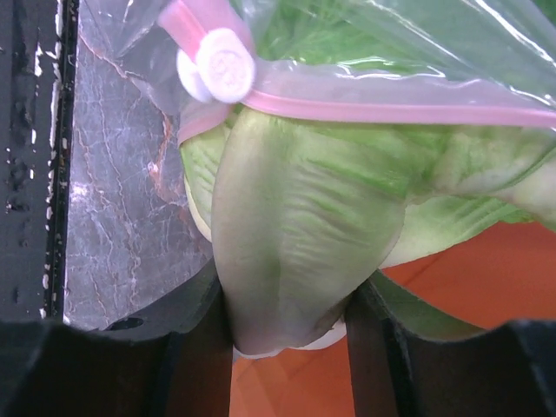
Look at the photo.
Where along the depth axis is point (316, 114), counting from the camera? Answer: 7.8 centimeters or so.
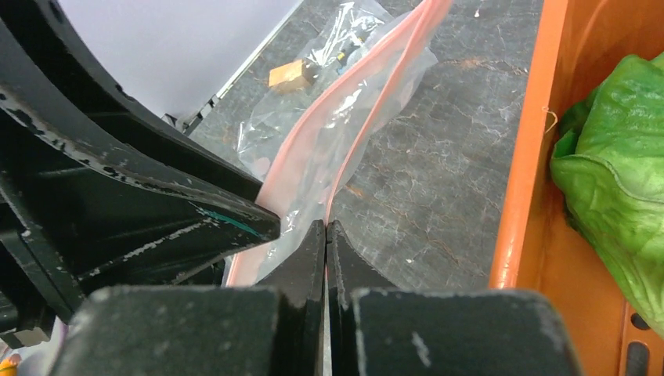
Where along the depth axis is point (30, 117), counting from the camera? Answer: 7.9 centimeters or so.
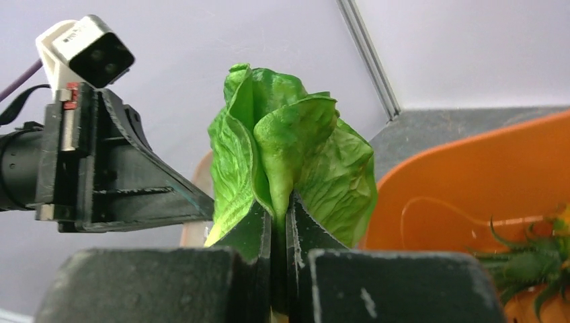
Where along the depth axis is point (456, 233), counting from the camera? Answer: 31.9 centimeters or so.
